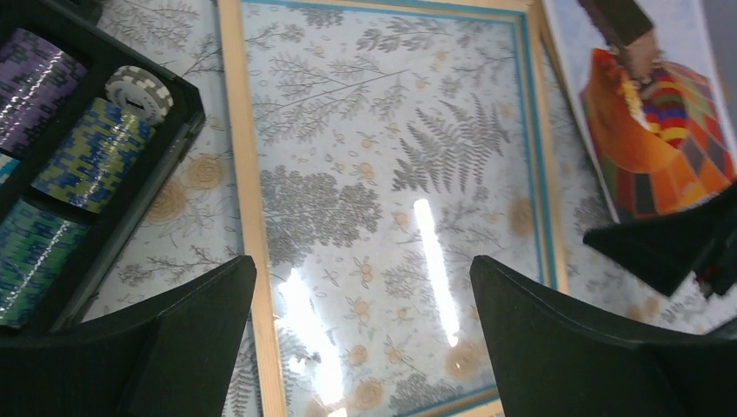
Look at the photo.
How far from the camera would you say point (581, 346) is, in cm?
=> Approximately 7.3 cm.
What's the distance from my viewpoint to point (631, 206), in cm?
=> About 47.8 cm.
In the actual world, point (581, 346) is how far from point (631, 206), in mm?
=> I get 503 mm.
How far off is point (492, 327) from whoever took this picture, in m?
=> Looks like 0.125 m.
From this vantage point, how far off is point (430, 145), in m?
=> Approximately 0.385 m.
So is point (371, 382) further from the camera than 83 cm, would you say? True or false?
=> False.
